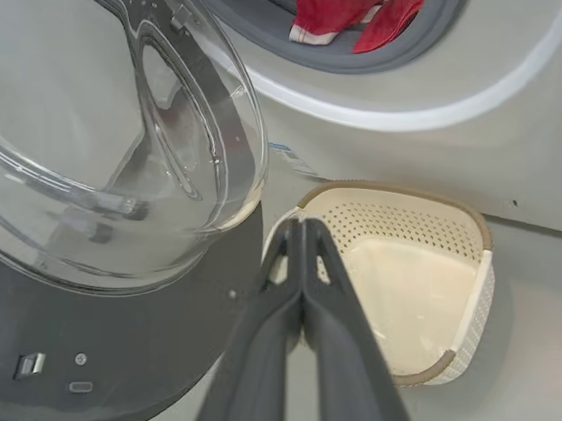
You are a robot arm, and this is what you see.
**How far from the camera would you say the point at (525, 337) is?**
Approximately 468 mm

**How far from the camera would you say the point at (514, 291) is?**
Approximately 506 mm

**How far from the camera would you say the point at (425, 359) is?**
Approximately 512 mm

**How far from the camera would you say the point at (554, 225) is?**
Approximately 468 mm

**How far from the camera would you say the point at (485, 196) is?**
Approximately 514 mm

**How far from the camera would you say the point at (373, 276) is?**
Approximately 603 mm

